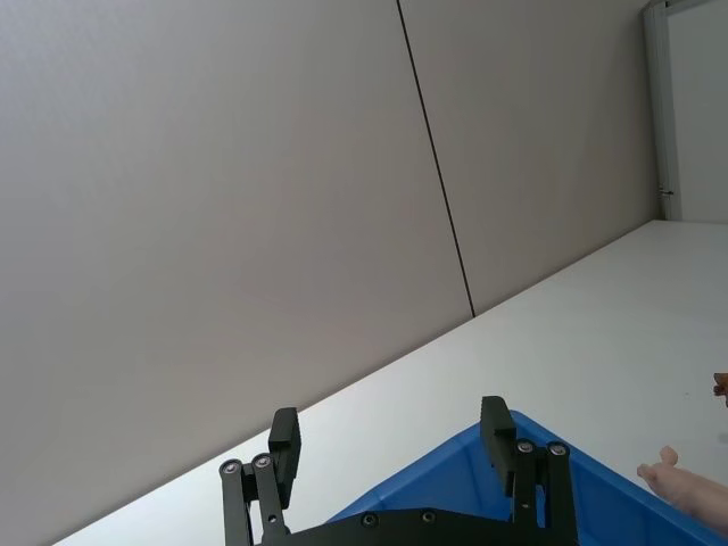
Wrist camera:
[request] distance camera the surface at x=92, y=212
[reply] 435 mm
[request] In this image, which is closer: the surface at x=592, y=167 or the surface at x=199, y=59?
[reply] the surface at x=199, y=59
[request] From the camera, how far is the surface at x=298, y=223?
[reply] 528 mm
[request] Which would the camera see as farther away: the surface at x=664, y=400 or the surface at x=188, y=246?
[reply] the surface at x=188, y=246
